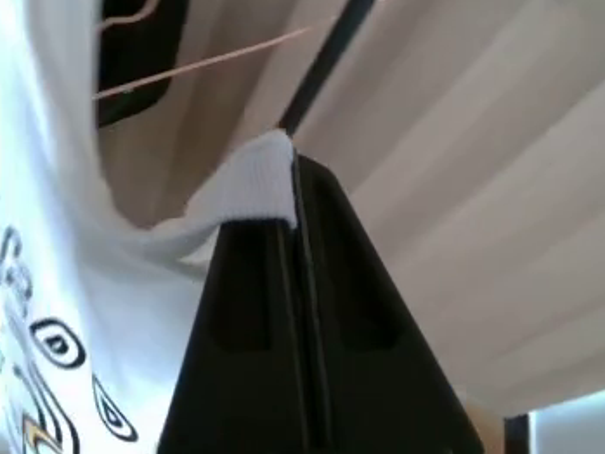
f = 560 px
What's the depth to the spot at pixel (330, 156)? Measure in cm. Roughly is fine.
Looks like 101 centimetres.

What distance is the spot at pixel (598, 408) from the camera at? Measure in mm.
The depth is 1378 millimetres.

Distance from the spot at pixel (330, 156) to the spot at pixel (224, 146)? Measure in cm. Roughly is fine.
Somewhere around 19 centimetres.

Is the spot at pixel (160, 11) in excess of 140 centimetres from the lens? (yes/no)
no

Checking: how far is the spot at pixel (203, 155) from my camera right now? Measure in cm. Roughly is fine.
Roughly 108 centimetres from the viewpoint.

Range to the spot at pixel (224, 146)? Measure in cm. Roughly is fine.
Estimated at 102 centimetres.

